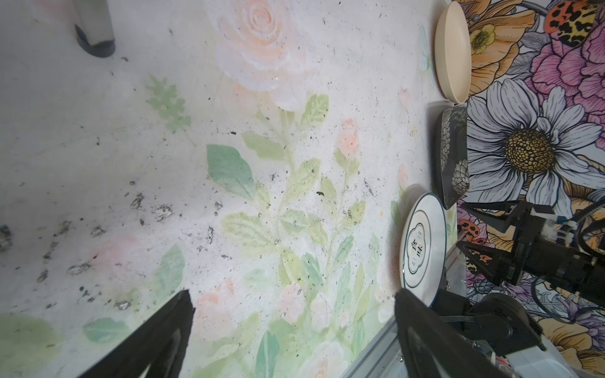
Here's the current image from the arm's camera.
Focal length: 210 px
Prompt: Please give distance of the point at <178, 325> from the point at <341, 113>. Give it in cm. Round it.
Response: roughly 24cm

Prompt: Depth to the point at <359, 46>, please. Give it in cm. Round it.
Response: roughly 28cm

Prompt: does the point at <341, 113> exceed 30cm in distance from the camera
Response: no

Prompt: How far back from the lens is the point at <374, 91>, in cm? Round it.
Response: roughly 31cm

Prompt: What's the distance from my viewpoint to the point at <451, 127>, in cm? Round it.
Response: roughly 49cm

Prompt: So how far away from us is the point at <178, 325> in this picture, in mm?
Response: roughly 80mm

